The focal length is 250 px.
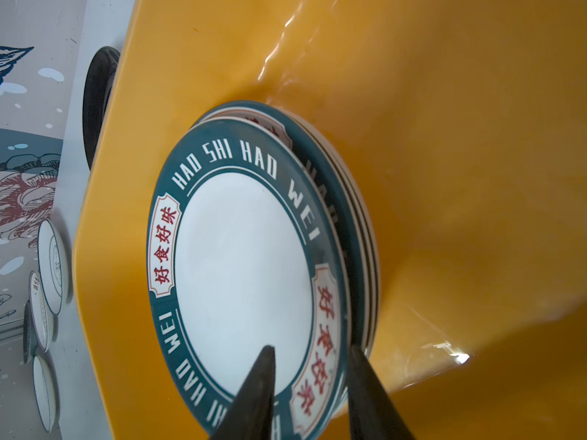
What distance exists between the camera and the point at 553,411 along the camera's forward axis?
0.270 feet

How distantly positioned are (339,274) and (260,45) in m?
0.14

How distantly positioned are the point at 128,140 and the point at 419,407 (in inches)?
8.70

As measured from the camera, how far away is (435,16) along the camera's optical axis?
0.10m

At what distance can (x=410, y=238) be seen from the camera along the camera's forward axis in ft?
0.39

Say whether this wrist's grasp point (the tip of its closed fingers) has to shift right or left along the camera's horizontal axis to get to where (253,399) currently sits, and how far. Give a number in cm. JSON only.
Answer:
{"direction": "left", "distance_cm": 1.7}

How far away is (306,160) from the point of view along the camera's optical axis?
0.11 meters

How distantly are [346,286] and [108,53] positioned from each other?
0.34 m

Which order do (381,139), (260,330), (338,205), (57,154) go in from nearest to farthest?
(338,205) → (381,139) → (260,330) → (57,154)

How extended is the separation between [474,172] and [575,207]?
34mm

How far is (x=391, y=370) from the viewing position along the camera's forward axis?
128 millimetres

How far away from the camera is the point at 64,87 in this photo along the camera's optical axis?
1.410ft

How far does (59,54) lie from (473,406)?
0.61 m

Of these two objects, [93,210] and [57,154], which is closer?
[93,210]

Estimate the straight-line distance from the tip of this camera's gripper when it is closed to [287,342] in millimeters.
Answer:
35

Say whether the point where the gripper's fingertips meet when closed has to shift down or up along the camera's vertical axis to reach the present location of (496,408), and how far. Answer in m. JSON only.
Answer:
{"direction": "down", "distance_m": 0.024}

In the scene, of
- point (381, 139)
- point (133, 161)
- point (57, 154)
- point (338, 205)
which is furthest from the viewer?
point (57, 154)

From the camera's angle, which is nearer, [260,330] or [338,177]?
[338,177]

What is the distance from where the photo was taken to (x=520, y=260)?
3.63 inches

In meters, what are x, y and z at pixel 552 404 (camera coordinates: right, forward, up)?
(0.094, 0.083, -0.062)

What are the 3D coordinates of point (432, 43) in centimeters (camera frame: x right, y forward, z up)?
(6.3, 10.5, 7.4)

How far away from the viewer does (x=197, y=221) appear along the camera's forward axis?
16.9 cm

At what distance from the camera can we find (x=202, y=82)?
0.16 m

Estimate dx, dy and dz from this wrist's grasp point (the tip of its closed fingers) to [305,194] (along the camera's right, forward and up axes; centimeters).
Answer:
(-0.1, 0.5, 5.9)

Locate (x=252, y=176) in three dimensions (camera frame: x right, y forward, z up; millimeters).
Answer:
(-21, 130, 21)

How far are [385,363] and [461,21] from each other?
155 mm

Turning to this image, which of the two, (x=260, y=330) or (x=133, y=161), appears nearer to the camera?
(x=260, y=330)
